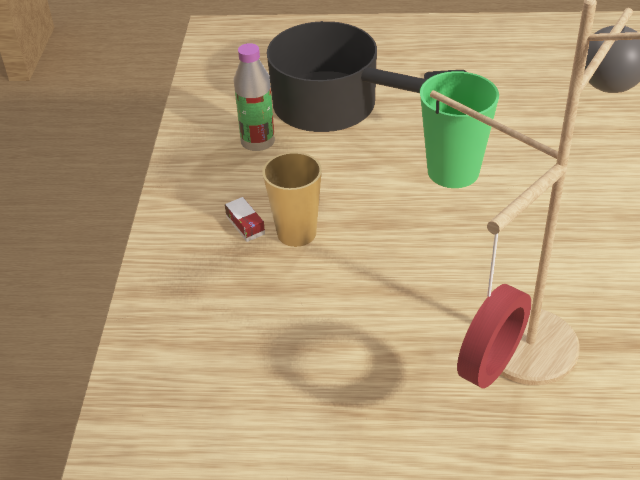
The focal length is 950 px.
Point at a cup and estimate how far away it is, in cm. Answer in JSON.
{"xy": [294, 202], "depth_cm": 121.7}
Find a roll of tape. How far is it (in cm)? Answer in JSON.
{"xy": [487, 333], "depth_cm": 90.9}
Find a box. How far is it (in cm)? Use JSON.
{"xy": [245, 219], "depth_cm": 128.9}
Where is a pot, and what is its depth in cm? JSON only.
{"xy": [327, 61], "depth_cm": 156.8}
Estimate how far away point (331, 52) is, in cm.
155.6
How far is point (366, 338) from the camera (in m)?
1.161
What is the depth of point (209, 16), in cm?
173.2
